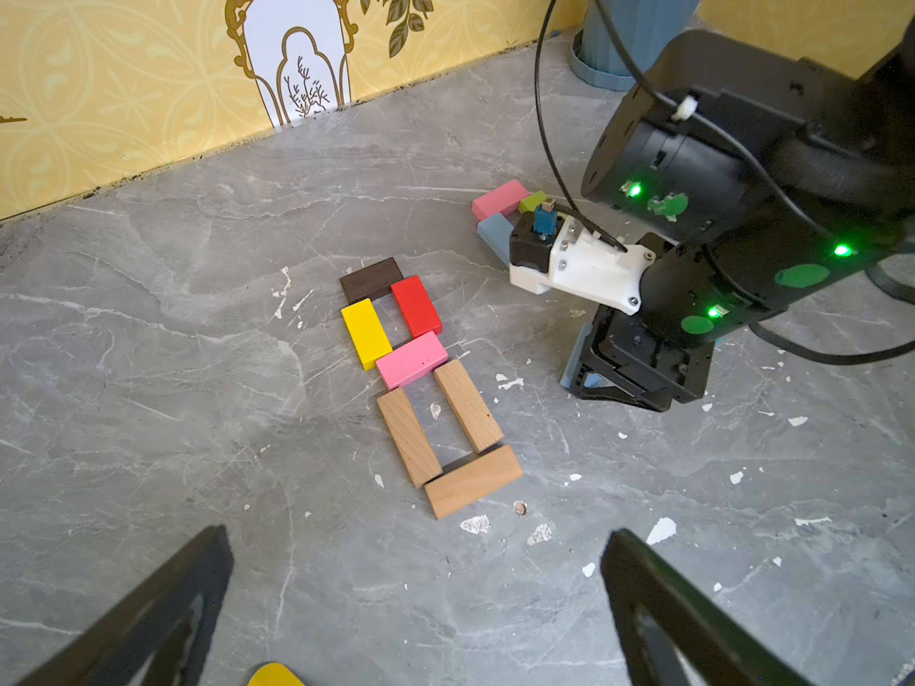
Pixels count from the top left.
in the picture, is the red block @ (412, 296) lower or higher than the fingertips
The red block @ (412, 296) is higher in the picture.
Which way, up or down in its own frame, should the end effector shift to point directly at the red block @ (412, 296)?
In the end effector's frame, the vertical direction toward the red block @ (412, 296) is down.
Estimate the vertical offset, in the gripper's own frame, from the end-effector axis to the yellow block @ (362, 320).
The TCP, moving up or down in the end effector's frame to center on the yellow block @ (362, 320), needs to go 6.7 centimeters down.
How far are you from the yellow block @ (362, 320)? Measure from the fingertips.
The fingertips are 27.7 centimeters from the yellow block @ (362, 320).
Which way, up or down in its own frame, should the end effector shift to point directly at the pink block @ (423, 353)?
In the gripper's own frame, pointing straight at the pink block @ (423, 353) requires the gripper to move down.
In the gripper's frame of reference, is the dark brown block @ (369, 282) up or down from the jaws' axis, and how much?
The gripper's vertical error to the dark brown block @ (369, 282), expressed in its own frame, is 4.4 centimeters down.
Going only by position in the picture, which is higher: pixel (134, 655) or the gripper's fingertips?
In the picture, the gripper's fingertips appear higher than pixel (134, 655).
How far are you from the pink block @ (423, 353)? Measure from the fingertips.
The fingertips are 24.9 centimeters from the pink block @ (423, 353).
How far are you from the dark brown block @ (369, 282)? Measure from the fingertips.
The fingertips are 30.6 centimeters from the dark brown block @ (369, 282).
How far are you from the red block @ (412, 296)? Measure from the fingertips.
The fingertips are 28.8 centimeters from the red block @ (412, 296).
